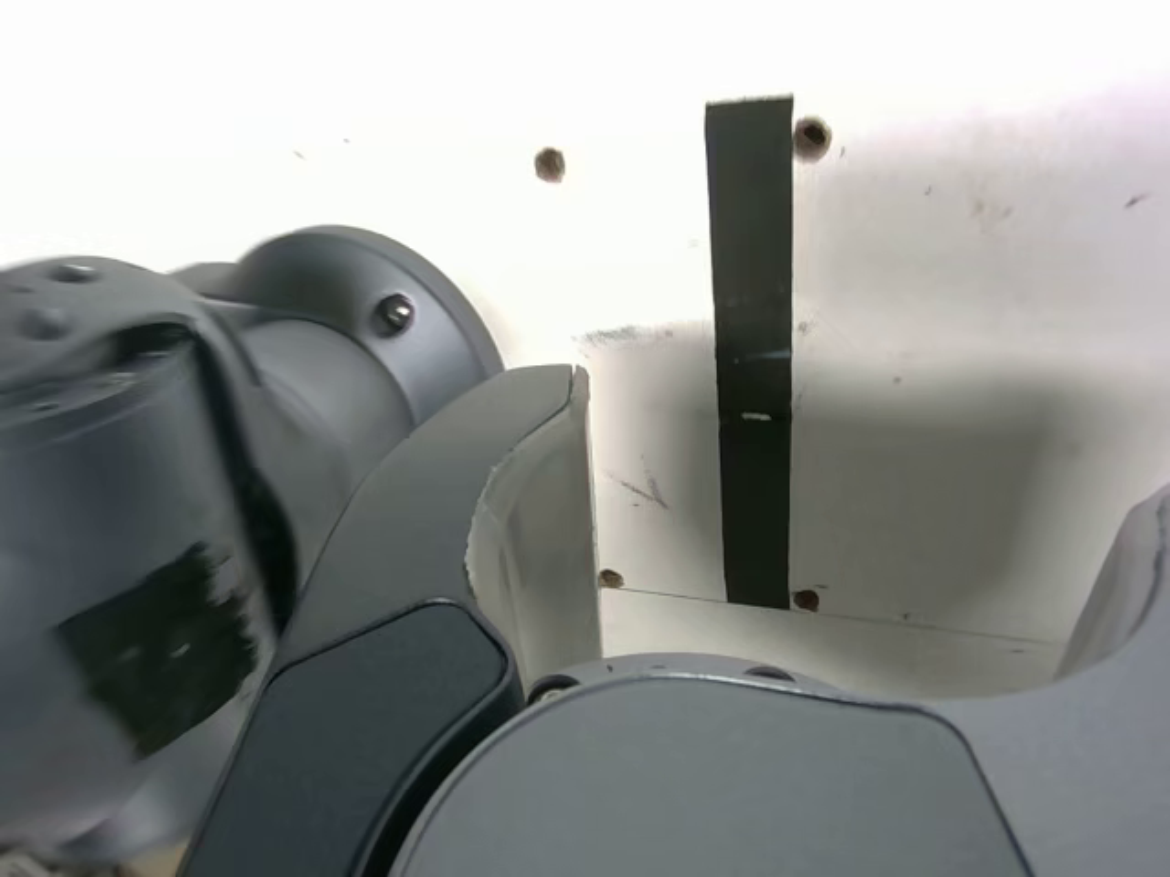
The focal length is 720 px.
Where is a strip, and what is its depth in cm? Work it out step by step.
Position in the image: (750, 349)
Edges: (715, 351), (790, 351)
Size in pixels = 790 - 715 = 75 px
Actual size: about 2.0 cm
Distance from the camera = focal length * actual size / size in pixels = 720 * 2.0 / 75 = 19.2 cm
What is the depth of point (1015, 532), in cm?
19.2
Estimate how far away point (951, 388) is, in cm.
17.9
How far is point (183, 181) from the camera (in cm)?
22.2
